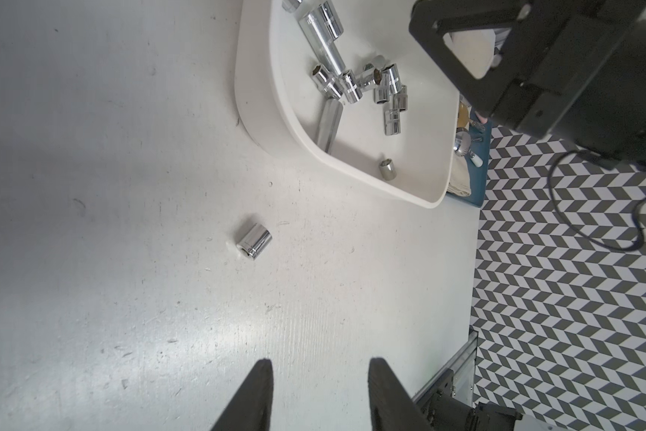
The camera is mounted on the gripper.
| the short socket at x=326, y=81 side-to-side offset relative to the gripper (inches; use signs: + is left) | -0.8 |
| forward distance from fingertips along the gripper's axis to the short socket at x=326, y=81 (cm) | 20.0 |
